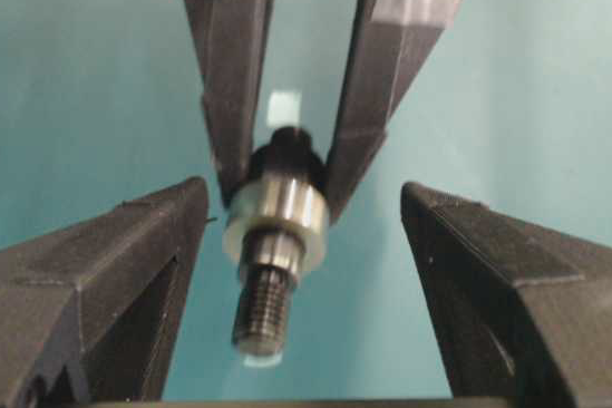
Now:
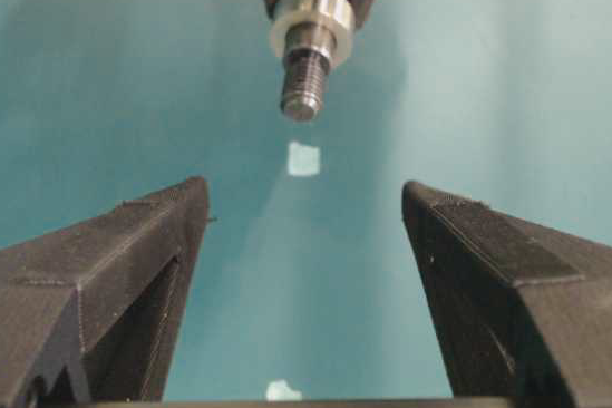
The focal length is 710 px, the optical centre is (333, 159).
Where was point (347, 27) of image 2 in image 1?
[318, 230]
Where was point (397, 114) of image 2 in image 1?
[372, 265]
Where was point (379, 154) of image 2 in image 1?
[350, 314]
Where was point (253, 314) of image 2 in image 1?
out of view
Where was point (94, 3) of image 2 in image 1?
[15, 125]
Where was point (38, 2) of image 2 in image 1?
out of view
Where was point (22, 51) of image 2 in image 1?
out of view
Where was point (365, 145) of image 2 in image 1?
[333, 303]
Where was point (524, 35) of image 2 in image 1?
[520, 173]
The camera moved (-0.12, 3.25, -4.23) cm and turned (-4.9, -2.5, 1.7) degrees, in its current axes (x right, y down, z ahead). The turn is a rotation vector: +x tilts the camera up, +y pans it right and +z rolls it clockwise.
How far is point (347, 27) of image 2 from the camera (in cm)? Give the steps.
Match in image 1: (318, 230)
Lens distortion: small
Without the rotation = (318, 230) rotated by (4.9, 2.5, -1.7) degrees = (350, 169)
Disparity in y = 169 − 27 = 142 px
Pixels from centre = 169 − 159 = 10 px
Depth = (focal length × move down − pixels from centre × move ahead) / disparity = (710 × 3.25 − 10 × (-4.23)) / 142 = (2307.5 − (-42.3)) / 142 = 2349.8 / 142 = 16.5 cm
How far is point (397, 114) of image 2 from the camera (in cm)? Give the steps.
Match in image 1: (372, 265)
Lens distortion: small
Without the rotation = (372, 265) rotated by (4.9, 2.5, -1.7) degrees = (405, 202)
Disparity in y = 202 − 114 = 88 px
Pixels from centre = 202 − 159 = 43 px
Depth = (focal length × move down − pixels from centre × move ahead) / disparity = (710 × 3.25 − 43 × (-4.23)) / 88 = (2307.5 − (-181.89)) / 88 = 2489.39 / 88 = 28.3 cm
